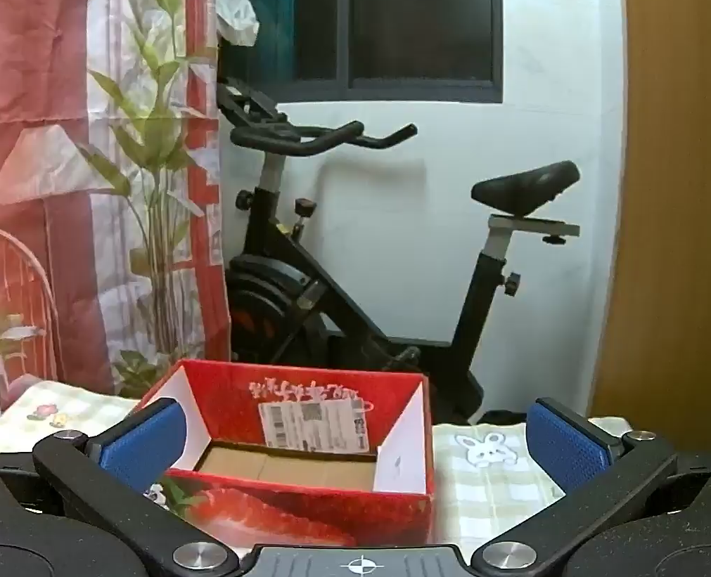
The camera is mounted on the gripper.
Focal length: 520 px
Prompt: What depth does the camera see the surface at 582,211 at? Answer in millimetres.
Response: 1313 mm

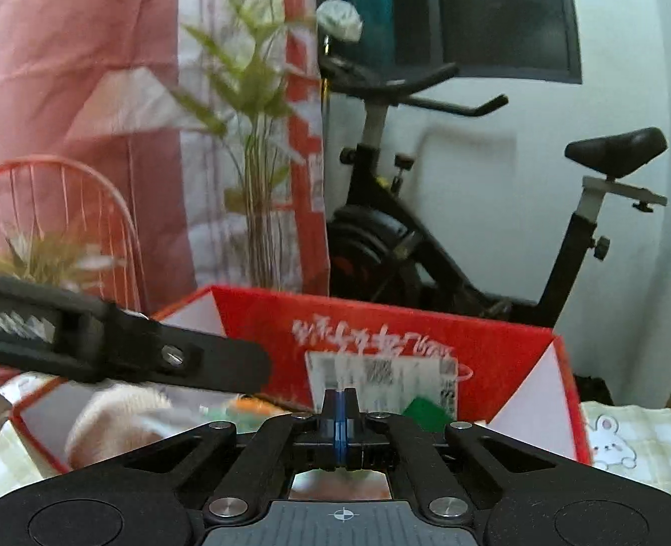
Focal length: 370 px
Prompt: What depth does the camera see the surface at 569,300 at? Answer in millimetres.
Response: 984 mm

